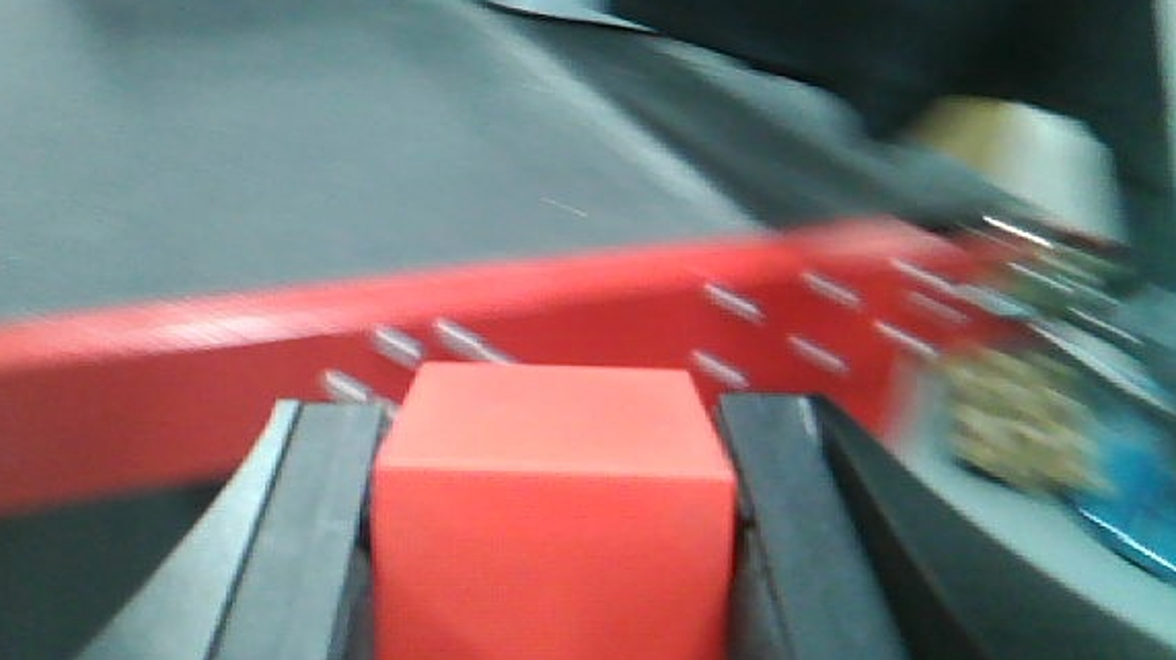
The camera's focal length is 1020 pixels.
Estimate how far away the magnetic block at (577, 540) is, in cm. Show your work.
Physical span ≈ 3.2 cm
Edge pixels: (375, 540), (730, 540)
Span in pixels = 730 - 375 = 355 px
Distance = focal length * physical span / span in pixels = 1020 * 3.2 / 355 = 9.2 cm
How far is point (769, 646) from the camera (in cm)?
7.9
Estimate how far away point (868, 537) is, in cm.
8.6
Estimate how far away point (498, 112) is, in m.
0.902
